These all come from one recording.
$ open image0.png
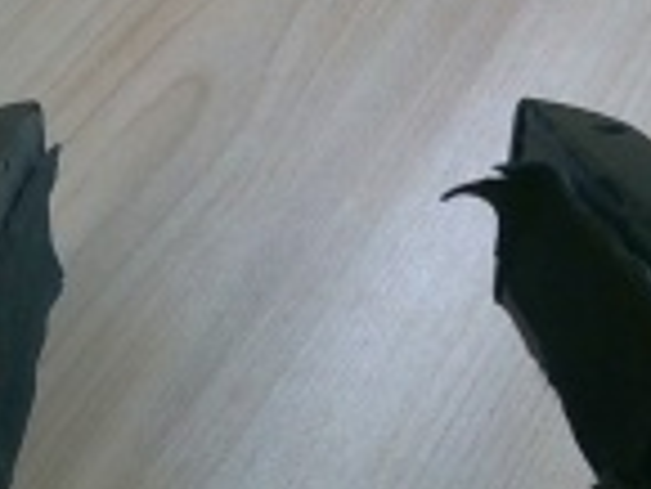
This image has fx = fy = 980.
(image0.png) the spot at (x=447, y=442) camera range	18.6 cm.
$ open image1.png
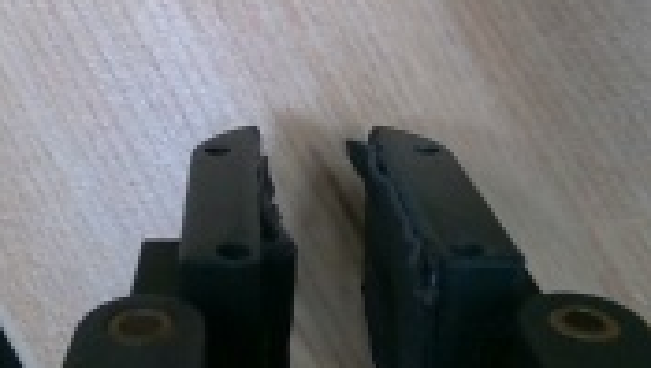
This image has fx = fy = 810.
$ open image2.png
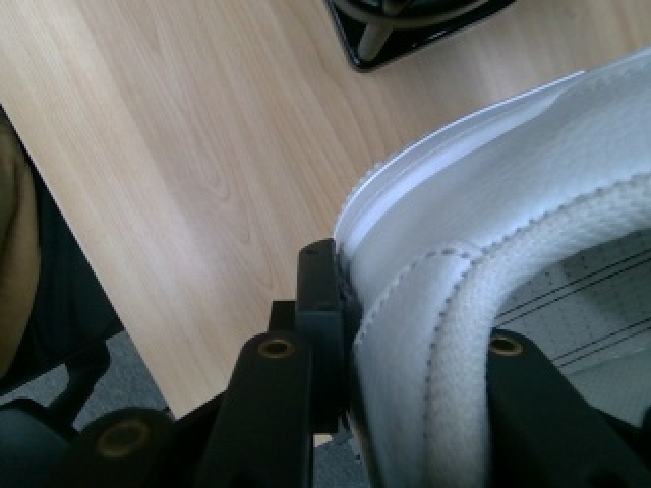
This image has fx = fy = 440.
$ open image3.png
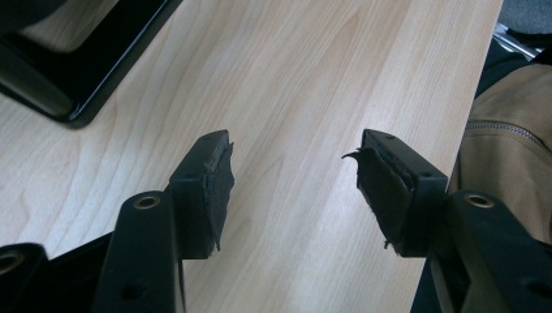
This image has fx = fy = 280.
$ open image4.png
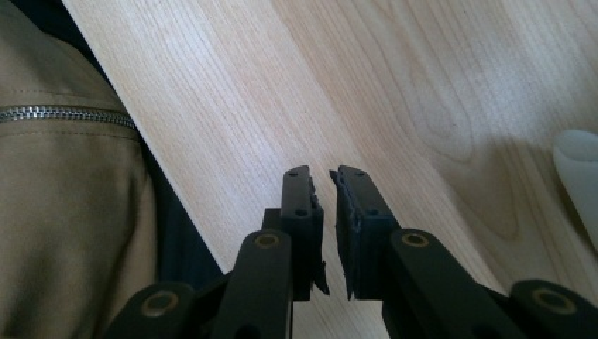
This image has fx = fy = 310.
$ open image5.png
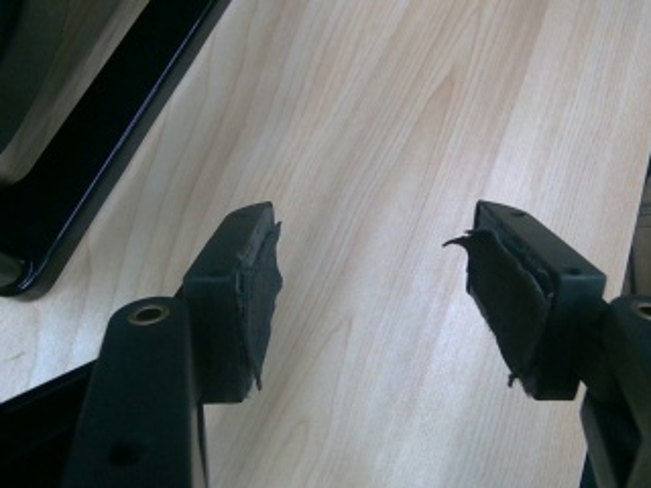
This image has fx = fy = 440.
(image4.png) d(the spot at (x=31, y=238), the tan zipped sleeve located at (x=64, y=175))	3.5 cm.
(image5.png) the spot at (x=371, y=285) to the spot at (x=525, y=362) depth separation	12.4 cm.
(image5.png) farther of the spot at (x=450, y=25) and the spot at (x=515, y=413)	The spot at (x=450, y=25).
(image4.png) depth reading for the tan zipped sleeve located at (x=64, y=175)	16.8 cm.
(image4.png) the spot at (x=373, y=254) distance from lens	7.3 cm.
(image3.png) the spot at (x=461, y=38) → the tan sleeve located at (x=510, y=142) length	10.3 cm.
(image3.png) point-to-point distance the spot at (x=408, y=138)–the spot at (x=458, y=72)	8.4 cm.
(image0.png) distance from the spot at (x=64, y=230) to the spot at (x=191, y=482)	4.9 cm.
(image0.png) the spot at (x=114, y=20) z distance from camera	17.5 cm.
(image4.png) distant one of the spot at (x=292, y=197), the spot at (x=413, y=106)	The spot at (x=413, y=106).
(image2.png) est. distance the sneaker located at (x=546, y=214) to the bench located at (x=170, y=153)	31.7 cm.
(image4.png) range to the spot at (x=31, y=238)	16.1 cm.
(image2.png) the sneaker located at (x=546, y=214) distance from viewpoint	6.4 cm.
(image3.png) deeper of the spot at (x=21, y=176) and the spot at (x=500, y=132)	The spot at (x=500, y=132).
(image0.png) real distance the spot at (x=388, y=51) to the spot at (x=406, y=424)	7.2 cm.
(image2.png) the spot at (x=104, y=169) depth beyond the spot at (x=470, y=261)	26.8 cm.
